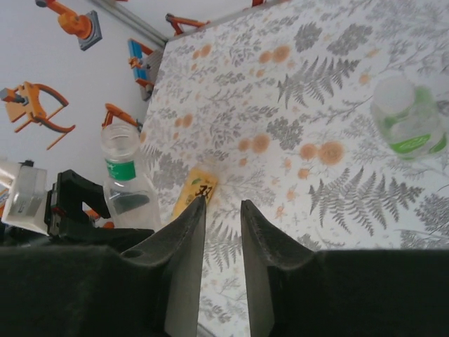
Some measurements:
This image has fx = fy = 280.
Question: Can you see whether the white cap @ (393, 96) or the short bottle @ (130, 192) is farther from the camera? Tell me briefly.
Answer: It would be the short bottle.

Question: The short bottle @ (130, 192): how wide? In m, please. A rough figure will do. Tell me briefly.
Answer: That'd be about 0.06 meters.

